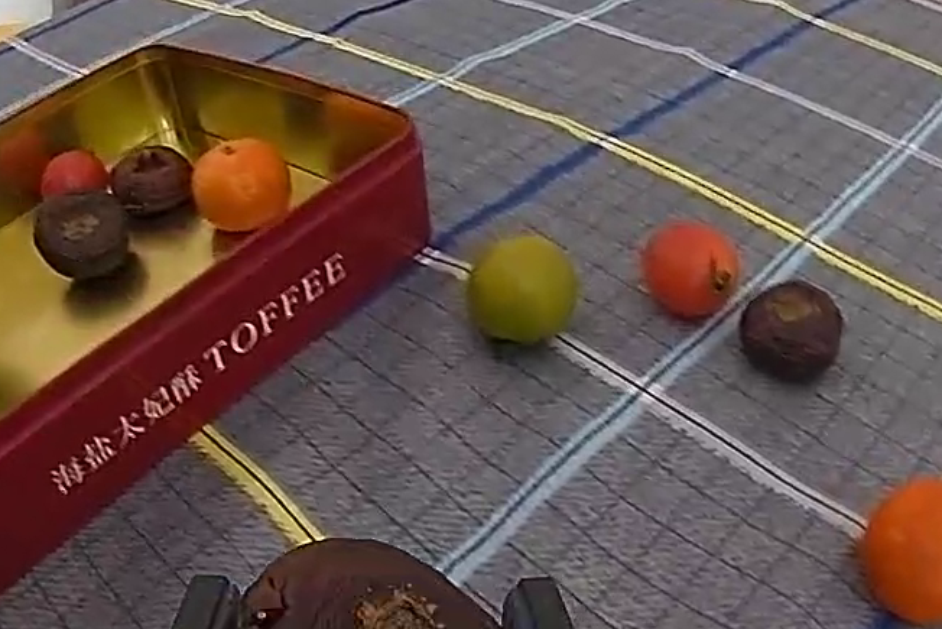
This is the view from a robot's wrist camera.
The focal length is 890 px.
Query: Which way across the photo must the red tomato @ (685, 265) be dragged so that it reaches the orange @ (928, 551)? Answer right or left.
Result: Right
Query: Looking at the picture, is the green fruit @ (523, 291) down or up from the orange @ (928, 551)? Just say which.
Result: Up
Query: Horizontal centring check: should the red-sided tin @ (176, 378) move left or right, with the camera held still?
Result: Right
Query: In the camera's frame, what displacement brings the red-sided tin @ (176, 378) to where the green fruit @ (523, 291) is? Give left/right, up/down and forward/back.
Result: 4 inches right, then 1 inch up, then 0 inches forward
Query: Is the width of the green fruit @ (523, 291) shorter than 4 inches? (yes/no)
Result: Yes
